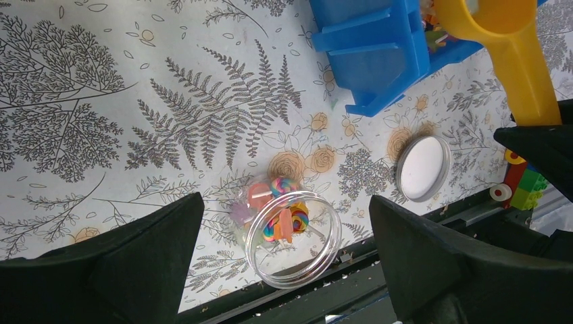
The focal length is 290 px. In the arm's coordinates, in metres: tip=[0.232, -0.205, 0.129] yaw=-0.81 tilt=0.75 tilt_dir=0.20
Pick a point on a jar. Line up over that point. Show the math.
Jar: at (291, 254)
Where the gripper would land: (224, 154)
Error right in the image: about 0.068 m
Error up in the image: about -0.117 m
Image right, in the arm's axes = (cos(yaw), sin(yaw)) = (cos(-0.81), sin(-0.81)) = (0.689, -0.724)
Image up, in the arm's axes = (-sin(yaw), cos(yaw)) = (0.724, 0.689)
Move = error right * image right + error up * image up = 0.068 * (0.689, -0.724) + (-0.117) * (0.724, 0.689) = (-0.038, -0.130) m
Goal = tip + move = (0.232, -0.205) + (-0.038, -0.130) = (0.194, -0.335) m
Length of the move = sqrt((-0.038)^2 + (-0.130)^2) = 0.135 m
Lined up before moving (within 0.02 m)? 0.135 >= 0.02, so no
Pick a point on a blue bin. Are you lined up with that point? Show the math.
Blue bin: at (371, 37)
Where the gripper would land: (224, 154)
Error right in the image: about 0.078 m
Error up in the image: about 0.088 m
Image right, in the arm's axes = (cos(yaw), sin(yaw)) = (cos(-0.81), sin(-0.81)) = (0.689, -0.724)
Image up, in the arm's axes = (-sin(yaw), cos(yaw)) = (0.724, 0.689)
Move = error right * image right + error up * image up = 0.078 * (0.689, -0.724) + 0.088 * (0.724, 0.689) = (0.117, 0.004) m
Goal = tip + move = (0.232, -0.205) + (0.117, 0.004) = (0.349, -0.201) m
Length of the move = sqrt(0.117^2 + 0.004^2) = 0.117 m
Lined up (within 0.02 m)? 0.117 >= 0.02, so no
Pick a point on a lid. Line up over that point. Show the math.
Lid: at (424, 161)
Where the gripper would land: (224, 154)
Error right in the image: about 0.250 m
Error up in the image: about -0.031 m
Image right, in the arm's axes = (cos(yaw), sin(yaw)) = (cos(-0.81), sin(-0.81)) = (0.689, -0.724)
Image up, in the arm's axes = (-sin(yaw), cos(yaw)) = (0.724, 0.689)
Move = error right * image right + error up * image up = 0.250 * (0.689, -0.724) + (-0.031) * (0.724, 0.689) = (0.150, -0.202) m
Goal = tip + move = (0.232, -0.205) + (0.150, -0.202) = (0.382, -0.407) m
Length of the move = sqrt(0.150^2 + (-0.202)^2) = 0.252 m
Lined up before moving (within 0.02 m)? 0.252 >= 0.02, so no
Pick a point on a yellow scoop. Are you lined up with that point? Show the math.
Yellow scoop: at (500, 26)
Where the gripper would land: (224, 154)
Error right in the image: about 0.165 m
Error up in the image: about 0.098 m
Image right, in the arm's axes = (cos(yaw), sin(yaw)) = (cos(-0.81), sin(-0.81)) = (0.689, -0.724)
Image up, in the arm's axes = (-sin(yaw), cos(yaw)) = (0.724, 0.689)
Move = error right * image right + error up * image up = 0.165 * (0.689, -0.724) + 0.098 * (0.724, 0.689) = (0.185, -0.052) m
Goal = tip + move = (0.232, -0.205) + (0.185, -0.052) = (0.417, -0.257) m
Length of the move = sqrt(0.185^2 + (-0.052)^2) = 0.192 m
Lined up (within 0.02 m)? 0.192 >= 0.02, so no
